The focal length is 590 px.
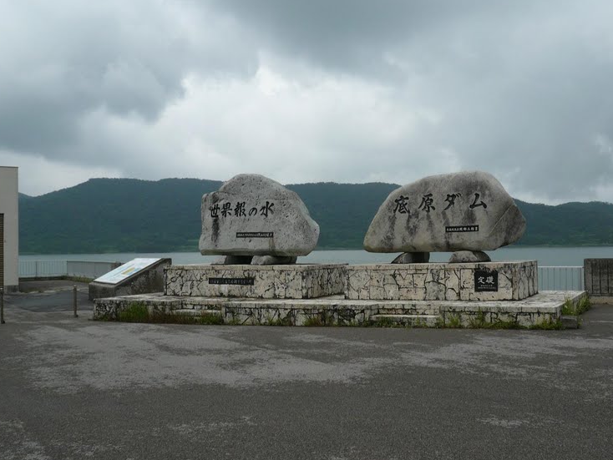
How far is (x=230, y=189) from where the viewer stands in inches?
585

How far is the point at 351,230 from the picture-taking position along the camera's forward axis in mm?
79343

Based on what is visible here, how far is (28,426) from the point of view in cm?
507

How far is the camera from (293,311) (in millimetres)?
11722

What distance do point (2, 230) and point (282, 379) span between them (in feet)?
61.7

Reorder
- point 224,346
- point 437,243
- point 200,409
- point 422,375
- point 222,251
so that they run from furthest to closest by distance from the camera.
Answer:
point 222,251
point 437,243
point 224,346
point 422,375
point 200,409

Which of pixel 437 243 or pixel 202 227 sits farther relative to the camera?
pixel 202 227

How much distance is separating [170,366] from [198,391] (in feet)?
5.19

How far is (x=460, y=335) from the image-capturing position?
382 inches

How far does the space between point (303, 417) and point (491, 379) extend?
2.35m

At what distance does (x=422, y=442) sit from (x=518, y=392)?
70.2 inches

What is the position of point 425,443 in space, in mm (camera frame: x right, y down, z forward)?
(870, 1558, 4256)

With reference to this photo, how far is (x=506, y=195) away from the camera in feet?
39.5

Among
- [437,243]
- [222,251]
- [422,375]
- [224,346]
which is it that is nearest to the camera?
[422,375]

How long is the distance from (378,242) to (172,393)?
800 centimetres

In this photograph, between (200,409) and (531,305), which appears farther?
(531,305)

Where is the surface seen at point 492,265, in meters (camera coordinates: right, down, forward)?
(3.68, 0.71, 11.39)

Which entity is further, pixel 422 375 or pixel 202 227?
pixel 202 227

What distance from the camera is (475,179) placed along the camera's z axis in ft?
40.2

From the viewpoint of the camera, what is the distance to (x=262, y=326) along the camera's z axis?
38.4ft

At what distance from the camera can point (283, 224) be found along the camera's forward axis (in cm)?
1400

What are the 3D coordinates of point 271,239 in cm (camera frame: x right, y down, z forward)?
(-83, 22, 1409)

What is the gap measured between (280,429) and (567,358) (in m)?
4.33
